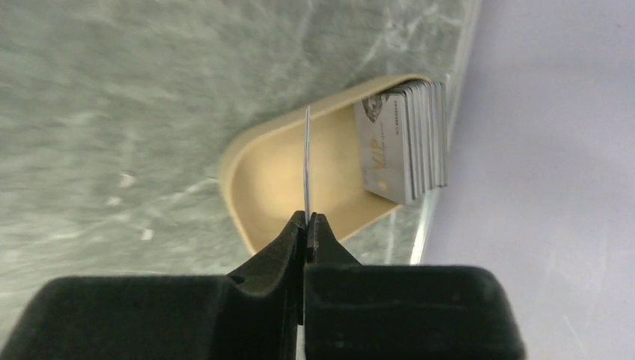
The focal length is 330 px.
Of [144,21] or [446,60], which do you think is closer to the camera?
[144,21]

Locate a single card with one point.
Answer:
[307,157]

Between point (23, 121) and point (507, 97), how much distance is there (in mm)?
392

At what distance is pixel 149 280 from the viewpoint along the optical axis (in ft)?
0.108

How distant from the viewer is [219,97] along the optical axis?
22.5 cm

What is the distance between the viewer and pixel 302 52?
9.65 inches

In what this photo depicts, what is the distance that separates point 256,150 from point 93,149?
10.2 cm

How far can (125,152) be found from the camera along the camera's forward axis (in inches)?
8.09

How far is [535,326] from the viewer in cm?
30.3

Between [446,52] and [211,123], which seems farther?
[446,52]

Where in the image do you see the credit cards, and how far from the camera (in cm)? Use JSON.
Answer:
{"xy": [405, 143], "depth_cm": 23.7}

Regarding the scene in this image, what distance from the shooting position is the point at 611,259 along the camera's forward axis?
10.08 inches

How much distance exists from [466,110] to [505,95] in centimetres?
4.2

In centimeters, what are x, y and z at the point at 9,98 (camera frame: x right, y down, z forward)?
(-16.9, -4.3, 17.4)

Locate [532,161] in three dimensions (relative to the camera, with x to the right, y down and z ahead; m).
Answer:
(0.201, -0.016, 0.311)

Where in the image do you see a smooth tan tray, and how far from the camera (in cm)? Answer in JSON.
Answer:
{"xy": [263, 188], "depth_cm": 25.3}

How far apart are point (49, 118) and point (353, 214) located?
21.4 centimetres

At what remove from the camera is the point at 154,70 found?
20.2 cm

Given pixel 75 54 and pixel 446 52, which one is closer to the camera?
pixel 75 54

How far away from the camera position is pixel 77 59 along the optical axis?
0.600 ft
